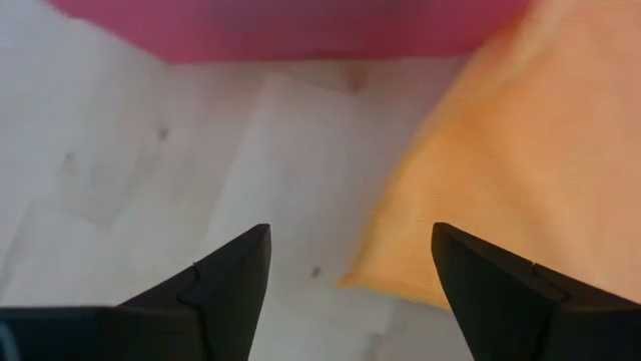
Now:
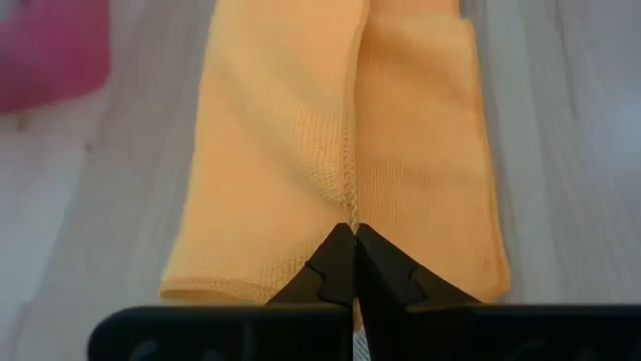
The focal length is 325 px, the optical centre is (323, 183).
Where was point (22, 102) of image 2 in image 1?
[375, 51]
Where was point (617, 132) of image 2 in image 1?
out of view
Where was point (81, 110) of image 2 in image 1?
[441, 76]
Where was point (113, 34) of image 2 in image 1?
out of view
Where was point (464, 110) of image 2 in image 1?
out of view
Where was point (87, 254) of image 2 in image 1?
hidden
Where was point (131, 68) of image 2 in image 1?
[515, 22]
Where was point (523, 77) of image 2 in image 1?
out of view
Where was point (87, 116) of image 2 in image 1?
[449, 88]
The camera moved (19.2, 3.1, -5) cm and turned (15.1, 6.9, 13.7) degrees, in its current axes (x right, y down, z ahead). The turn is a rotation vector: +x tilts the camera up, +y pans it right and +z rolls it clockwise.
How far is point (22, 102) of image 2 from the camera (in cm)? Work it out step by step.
Match in image 1: (375, 51)
Lens distortion: small
With the camera's turn undone = (375, 51) rotated by (-15.1, -6.9, -13.7) degrees = (313, 140)
Disparity in x = 313 - 22 = 291 px
Pixels from centre = 313 - 323 = -10 px
Depth = (focal length · move right - pixels from centre · move ahead) / disparity = (325 · 19.2 - (-10) · (-5)) / 291 = (6240 - 50) / 291 = 6190 / 291 = 21.3 cm
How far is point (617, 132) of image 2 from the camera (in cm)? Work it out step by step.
Match in image 1: out of view, so can't triangulate
Depth by eye ≈ 20.2 cm
